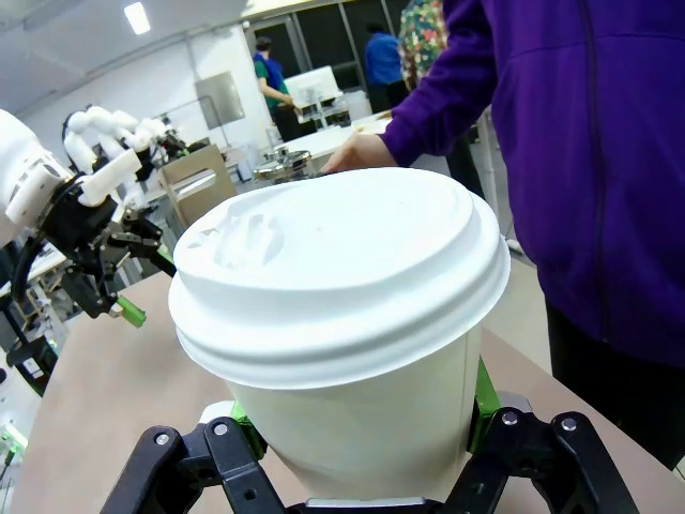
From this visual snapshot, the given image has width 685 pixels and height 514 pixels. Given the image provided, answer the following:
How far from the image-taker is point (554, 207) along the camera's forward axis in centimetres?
30.9

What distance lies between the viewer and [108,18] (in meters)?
2.94

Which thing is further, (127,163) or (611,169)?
(127,163)

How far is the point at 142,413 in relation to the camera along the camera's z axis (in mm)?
397

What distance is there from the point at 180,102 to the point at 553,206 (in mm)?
6263

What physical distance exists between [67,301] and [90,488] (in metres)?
2.13

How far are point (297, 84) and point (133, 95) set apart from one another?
2.80m

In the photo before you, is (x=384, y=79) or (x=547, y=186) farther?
(x=384, y=79)

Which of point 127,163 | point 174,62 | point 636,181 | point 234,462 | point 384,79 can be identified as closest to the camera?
point 234,462

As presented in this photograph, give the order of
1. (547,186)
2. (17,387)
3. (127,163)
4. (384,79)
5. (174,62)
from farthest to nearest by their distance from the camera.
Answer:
(174,62)
(384,79)
(17,387)
(127,163)
(547,186)

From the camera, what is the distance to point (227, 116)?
5659mm

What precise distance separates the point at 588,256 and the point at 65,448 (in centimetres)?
61.1

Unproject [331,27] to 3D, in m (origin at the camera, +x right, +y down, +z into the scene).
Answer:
(-0.188, -4.043, 5.738)

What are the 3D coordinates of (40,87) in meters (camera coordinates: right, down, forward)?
(-4.168, -2.486, 3.799)

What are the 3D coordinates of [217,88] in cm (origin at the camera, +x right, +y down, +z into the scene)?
(-194.2, -279.2, 545.9)

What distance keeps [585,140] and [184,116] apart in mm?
6247

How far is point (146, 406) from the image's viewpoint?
408 mm

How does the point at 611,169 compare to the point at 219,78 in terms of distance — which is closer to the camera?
the point at 611,169

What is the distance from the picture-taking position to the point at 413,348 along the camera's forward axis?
7.1 centimetres

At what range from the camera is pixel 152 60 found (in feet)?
16.32

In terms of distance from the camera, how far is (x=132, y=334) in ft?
1.89

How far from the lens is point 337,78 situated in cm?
607.3

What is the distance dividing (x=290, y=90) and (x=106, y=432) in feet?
15.10
